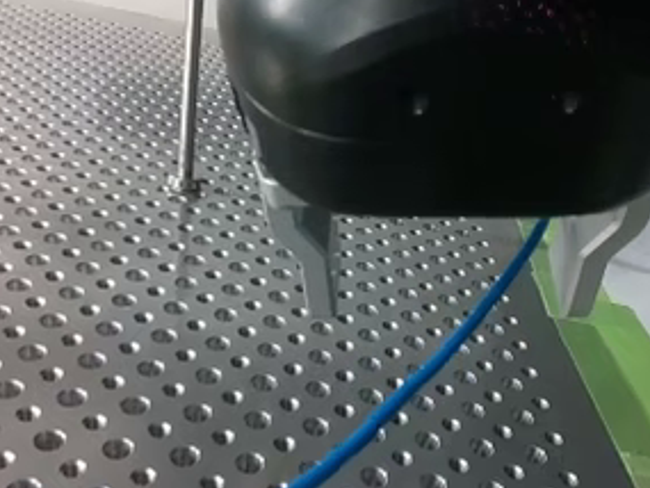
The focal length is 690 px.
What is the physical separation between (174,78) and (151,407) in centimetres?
38.6

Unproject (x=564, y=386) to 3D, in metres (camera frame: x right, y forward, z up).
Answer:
(0.101, 0.282, -0.060)

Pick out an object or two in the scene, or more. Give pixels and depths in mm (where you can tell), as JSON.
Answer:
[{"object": "thin post", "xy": [190, 90], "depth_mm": 368}, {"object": "blue cable", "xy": [404, 393]}]

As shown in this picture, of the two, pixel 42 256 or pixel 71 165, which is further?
pixel 71 165

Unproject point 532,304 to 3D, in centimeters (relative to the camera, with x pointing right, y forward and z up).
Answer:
(10.4, 34.0, -3.0)

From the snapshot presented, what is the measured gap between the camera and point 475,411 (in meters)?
0.263

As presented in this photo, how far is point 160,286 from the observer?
0.301 metres

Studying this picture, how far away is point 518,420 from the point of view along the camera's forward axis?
25.8 cm

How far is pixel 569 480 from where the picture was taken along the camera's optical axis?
236mm

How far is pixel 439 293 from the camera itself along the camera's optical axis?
334 millimetres

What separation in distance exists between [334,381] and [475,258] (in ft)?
0.478

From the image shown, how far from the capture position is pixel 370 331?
0.973 ft

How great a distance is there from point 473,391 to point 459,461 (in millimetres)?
40

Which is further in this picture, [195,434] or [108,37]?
[108,37]

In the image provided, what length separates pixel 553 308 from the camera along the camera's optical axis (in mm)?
337

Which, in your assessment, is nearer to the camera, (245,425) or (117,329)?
(245,425)

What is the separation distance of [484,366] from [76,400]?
15.8 centimetres

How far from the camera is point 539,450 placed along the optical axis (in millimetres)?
245
